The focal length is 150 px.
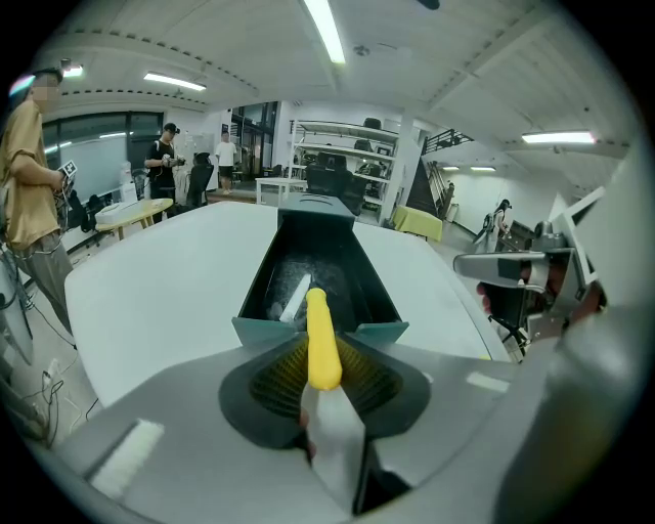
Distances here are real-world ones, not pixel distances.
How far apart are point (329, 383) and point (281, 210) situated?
26.5 centimetres

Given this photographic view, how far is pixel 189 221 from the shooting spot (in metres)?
0.36

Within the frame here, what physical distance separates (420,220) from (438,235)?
41.8cm

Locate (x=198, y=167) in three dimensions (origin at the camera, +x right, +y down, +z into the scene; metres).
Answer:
(-1.540, -1.132, 1.428)

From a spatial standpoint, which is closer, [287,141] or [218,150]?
[218,150]

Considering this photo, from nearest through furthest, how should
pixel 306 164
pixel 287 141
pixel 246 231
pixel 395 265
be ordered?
pixel 395 265, pixel 246 231, pixel 306 164, pixel 287 141

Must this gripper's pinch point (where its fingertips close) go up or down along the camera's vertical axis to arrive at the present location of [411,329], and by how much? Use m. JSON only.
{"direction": "down", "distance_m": 0.035}

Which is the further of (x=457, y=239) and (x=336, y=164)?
(x=457, y=239)

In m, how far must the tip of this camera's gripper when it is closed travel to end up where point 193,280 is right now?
0.21

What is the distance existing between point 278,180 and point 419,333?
2533 millimetres

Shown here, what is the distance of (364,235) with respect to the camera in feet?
1.35

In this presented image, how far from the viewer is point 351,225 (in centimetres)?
29.3

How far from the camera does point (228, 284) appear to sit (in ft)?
0.65

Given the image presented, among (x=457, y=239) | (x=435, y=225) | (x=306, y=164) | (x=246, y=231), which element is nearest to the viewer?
(x=246, y=231)

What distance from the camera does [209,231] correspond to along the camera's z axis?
321mm

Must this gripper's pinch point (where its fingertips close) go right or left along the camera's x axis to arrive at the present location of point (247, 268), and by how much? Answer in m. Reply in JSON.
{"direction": "left", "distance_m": 0.129}

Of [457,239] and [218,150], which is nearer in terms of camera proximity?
[218,150]

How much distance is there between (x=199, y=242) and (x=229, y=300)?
199 millimetres

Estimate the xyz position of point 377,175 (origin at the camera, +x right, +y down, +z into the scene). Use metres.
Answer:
(1.030, -1.574, 2.618)

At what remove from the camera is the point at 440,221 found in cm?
203.7

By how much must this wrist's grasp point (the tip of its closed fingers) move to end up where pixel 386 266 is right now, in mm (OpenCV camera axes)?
(117, -38, 178)

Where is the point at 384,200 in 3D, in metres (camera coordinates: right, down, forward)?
(1.226, -1.166, 2.834)

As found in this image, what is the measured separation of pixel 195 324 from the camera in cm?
13.5

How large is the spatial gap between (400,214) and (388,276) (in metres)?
2.56

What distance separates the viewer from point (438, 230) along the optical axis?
82.29 inches

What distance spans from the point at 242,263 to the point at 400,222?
2496 mm

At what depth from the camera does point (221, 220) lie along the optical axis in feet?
1.27
